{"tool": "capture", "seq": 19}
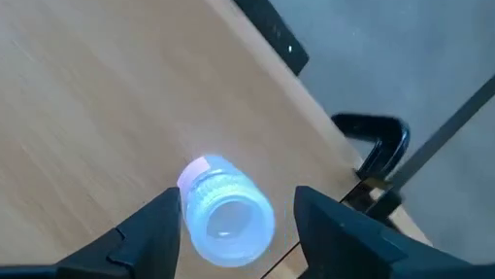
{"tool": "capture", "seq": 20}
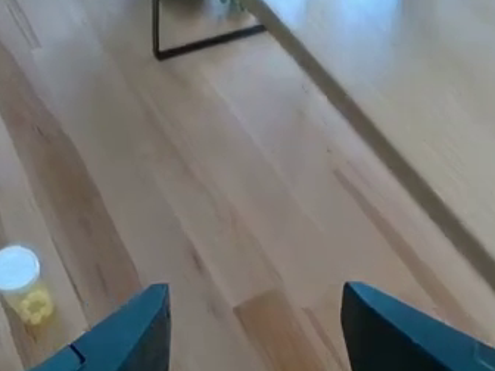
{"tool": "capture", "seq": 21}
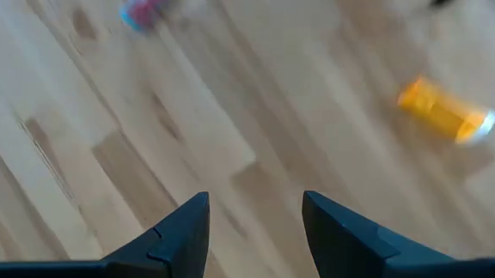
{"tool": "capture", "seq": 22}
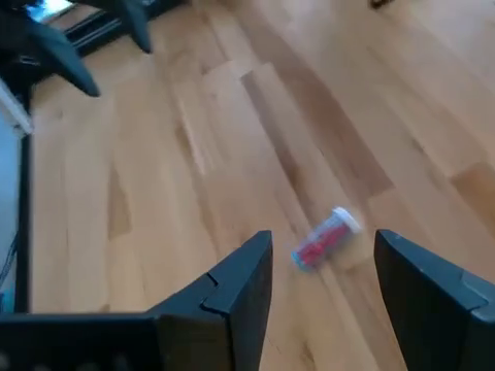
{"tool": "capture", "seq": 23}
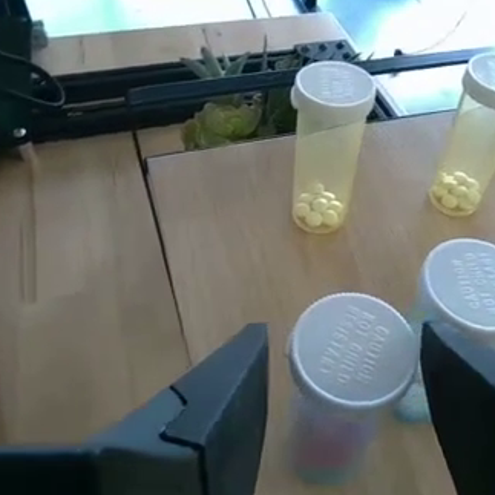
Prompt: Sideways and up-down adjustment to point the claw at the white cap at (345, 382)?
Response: 0.003 metres to the left; 0.001 metres down.

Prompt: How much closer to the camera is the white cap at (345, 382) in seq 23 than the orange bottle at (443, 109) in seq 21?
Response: 0.139 metres.

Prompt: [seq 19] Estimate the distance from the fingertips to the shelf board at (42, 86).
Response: About 0.114 metres.

